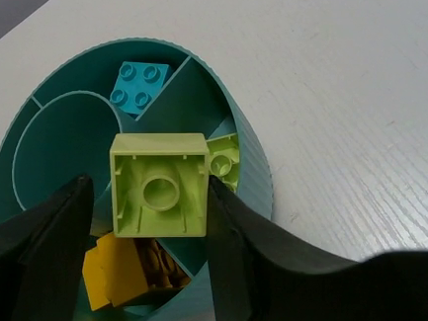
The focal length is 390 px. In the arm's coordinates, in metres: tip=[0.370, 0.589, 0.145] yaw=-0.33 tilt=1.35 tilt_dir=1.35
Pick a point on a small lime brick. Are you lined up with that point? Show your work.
Small lime brick: pixel (223, 160)
Spot straight below the gripper: (146, 184)
Error right in the picture ≈ 0.014 m
Error up in the picture ≈ 0.031 m
Picture right, in the arm's axes = (cos(yaw), sin(yaw)) = (cos(-0.33), sin(-0.33)) = (0.946, -0.324)
Picture up, in the arm's axes = (-sin(yaw), cos(yaw)) = (0.324, 0.946)
Move = error right × picture right + error up × picture up = 0.014 × (0.946, -0.324) + 0.031 × (0.324, 0.946) = (0.023, 0.025) m
New position = tip + move = (0.370, 0.589) + (0.023, 0.025) = (0.393, 0.614) m
Distance to move = √(0.023² + 0.025²) = 0.034 m
Lined up (within 0.02 m)? 0.034 ≥ 0.02, so no
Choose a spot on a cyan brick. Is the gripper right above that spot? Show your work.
Cyan brick: pixel (140, 85)
Spot straight below the gripper: (146, 184)
Error right in the picture ≈ -0.024 m
Error up in the picture ≈ 0.072 m
Picture right, in the arm's axes = (cos(yaw), sin(yaw)) = (cos(-0.33), sin(-0.33)) = (0.946, -0.324)
Picture up, in the arm's axes = (-sin(yaw), cos(yaw)) = (0.324, 0.946)
Move = error right × picture right + error up × picture up = -0.024 × (0.946, -0.324) + 0.072 × (0.324, 0.946) = (0.001, 0.076) m
New position = tip + move = (0.370, 0.589) + (0.001, 0.076) = (0.371, 0.665) m
Distance to move = √(0.001² + 0.076²) = 0.076 m
Lined up (within 0.02 m)? 0.076 ≥ 0.02, so no
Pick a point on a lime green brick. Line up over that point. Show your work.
Lime green brick: pixel (158, 185)
Spot straight below the gripper: (146, 184)
Error right in the picture ≈ 0.009 m
Error up in the picture ≈ -0.003 m
Picture right, in the arm's axes = (cos(yaw), sin(yaw)) = (cos(-0.33), sin(-0.33)) = (0.946, -0.324)
Picture up, in the arm's axes = (-sin(yaw), cos(yaw)) = (0.324, 0.946)
Move = error right × picture right + error up × picture up = 0.009 × (0.946, -0.324) + (-0.003) × (0.324, 0.946) = (0.008, -0.006) m
New position = tip + move = (0.370, 0.589) + (0.008, -0.006) = (0.378, 0.583) m
Distance to move = √(0.008² + (-0.006)²) = 0.010 m
Lined up before the move (within 0.02 m)? 0.010 < 0.02, so yes
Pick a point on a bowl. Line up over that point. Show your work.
Bowl: pixel (257, 165)
Spot straight below the gripper: (146, 184)
Error right in the picture ≈ 0.034 m
Error up in the picture ≈ 0.018 m
Picture right, in the arm's axes = (cos(yaw), sin(yaw)) = (cos(-0.33), sin(-0.33)) = (0.946, -0.324)
Picture up, in the arm's axes = (-sin(yaw), cos(yaw)) = (0.324, 0.946)
Move = error right × picture right + error up × picture up = 0.034 × (0.946, -0.324) + 0.018 × (0.324, 0.946) = (0.038, 0.006) m
New position = tip + move = (0.370, 0.589) + (0.038, 0.006) = (0.408, 0.595) m
Distance to move = √(0.038² + 0.006²) = 0.038 m
Lined up before the move (within 0.02 m)? 0.038 ≥ 0.02, so no
